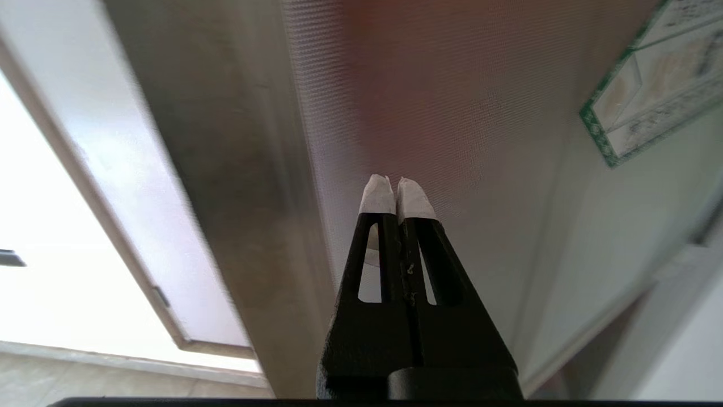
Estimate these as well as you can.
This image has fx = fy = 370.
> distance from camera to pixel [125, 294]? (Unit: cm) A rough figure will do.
123
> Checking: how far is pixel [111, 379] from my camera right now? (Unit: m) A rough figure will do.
1.50
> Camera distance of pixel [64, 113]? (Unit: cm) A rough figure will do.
88
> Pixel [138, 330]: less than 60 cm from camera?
no
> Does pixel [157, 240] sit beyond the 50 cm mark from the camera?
yes
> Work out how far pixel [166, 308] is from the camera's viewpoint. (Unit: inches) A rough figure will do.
51
